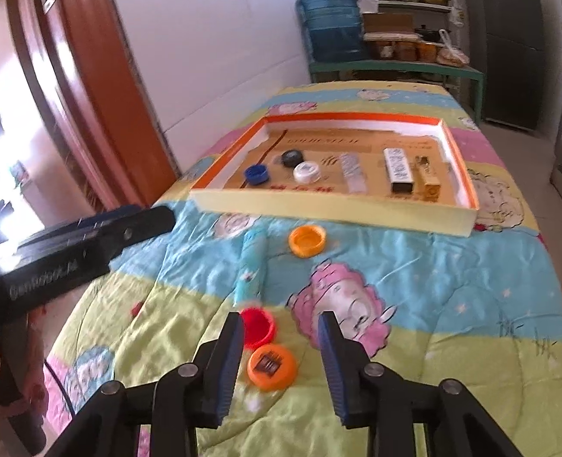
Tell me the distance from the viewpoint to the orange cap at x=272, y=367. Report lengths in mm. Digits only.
149

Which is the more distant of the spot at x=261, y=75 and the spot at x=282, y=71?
spot at x=282, y=71

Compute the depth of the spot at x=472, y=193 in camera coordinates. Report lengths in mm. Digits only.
199

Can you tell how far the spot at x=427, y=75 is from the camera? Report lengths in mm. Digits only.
1565

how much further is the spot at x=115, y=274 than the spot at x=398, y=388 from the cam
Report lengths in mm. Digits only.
203

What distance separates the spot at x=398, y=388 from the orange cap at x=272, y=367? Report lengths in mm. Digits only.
103

